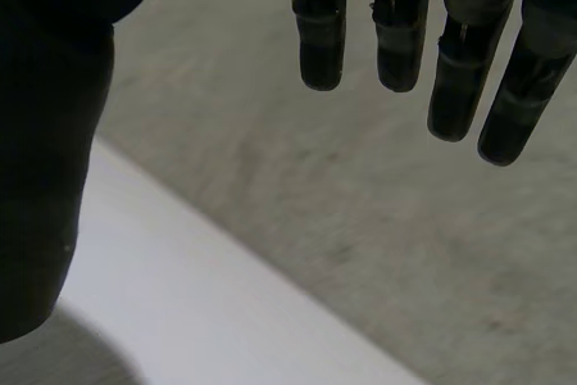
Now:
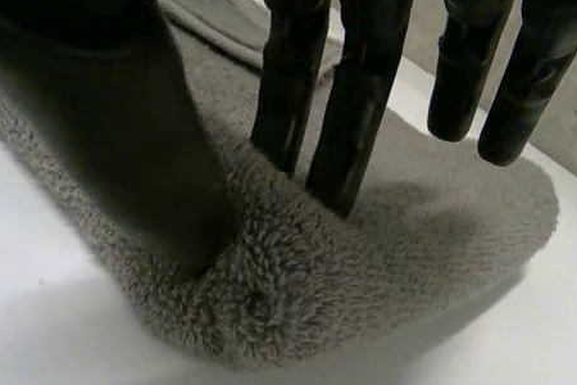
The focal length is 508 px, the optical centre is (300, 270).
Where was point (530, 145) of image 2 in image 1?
[240, 247]
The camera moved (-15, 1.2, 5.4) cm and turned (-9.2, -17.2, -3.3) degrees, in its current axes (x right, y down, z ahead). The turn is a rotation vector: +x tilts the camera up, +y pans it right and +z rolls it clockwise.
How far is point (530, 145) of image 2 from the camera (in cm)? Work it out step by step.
Match in image 1: (240, 247)
Lens distortion: small
Corrected for the turn = (240, 247) rotated by (9.2, 17.2, 3.3) degrees = (398, 164)
Shift in x = 398 - 530 = -132 px
Pixels from centre = 398 - 300 = 98 px
Depth = (focal length * move right - pixels from centre * move ahead) / shift = (508 * (-15) - 98 * 5.4) / (-132) = (-7620 - 529.2) / (-132) = -8149.2 / (-132) = 61.7 cm
